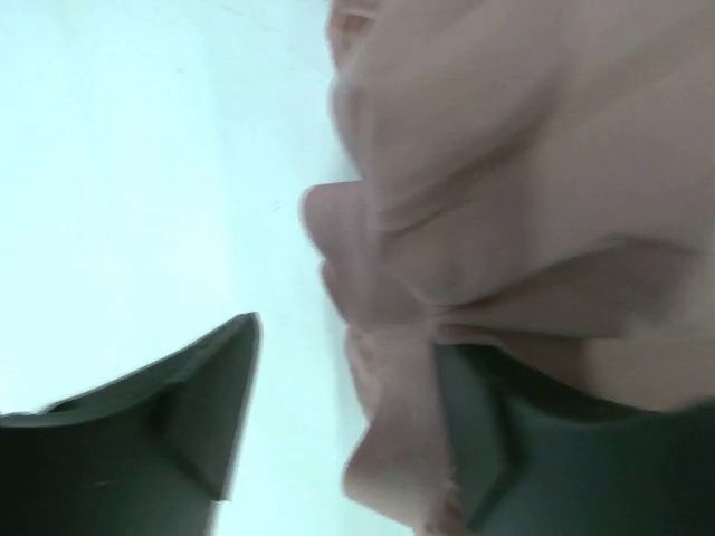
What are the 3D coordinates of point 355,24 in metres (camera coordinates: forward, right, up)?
(0.135, -0.002, 0.078)

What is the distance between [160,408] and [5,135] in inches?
9.97

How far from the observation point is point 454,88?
0.098 m

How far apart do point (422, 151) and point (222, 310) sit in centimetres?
16.2

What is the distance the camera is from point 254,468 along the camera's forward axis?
0.283 m

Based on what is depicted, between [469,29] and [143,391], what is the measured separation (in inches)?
4.04

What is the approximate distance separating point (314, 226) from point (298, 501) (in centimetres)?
21.6

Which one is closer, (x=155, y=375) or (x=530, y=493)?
(x=530, y=493)

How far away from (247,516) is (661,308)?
0.312m

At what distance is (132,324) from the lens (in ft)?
0.882

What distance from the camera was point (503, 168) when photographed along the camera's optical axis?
0.100 metres

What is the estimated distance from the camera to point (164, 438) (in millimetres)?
79

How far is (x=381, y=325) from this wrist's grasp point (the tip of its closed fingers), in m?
0.019

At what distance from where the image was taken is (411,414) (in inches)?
5.35

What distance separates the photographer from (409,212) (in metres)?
0.110

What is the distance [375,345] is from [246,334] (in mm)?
41

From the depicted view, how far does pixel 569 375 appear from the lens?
10.7 cm

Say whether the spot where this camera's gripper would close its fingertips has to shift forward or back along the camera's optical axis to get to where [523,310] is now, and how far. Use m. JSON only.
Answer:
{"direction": "back", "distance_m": 0.042}

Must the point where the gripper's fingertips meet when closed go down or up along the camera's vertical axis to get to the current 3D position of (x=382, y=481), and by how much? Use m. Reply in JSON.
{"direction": "down", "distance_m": 0.051}

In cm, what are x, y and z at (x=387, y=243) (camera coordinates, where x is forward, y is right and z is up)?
(11.6, 0.7, 0.8)

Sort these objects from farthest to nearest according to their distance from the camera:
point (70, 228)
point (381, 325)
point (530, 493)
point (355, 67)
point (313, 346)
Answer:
1. point (70, 228)
2. point (313, 346)
3. point (381, 325)
4. point (355, 67)
5. point (530, 493)

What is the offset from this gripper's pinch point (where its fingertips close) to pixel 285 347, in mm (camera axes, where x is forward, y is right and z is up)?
(73, -32, -21)

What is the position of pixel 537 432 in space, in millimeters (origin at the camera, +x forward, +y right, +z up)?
(60, 25, -22)

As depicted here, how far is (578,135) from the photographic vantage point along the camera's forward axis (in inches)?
3.54

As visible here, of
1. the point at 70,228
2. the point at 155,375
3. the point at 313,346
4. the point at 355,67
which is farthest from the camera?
the point at 70,228

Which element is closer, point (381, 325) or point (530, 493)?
point (530, 493)
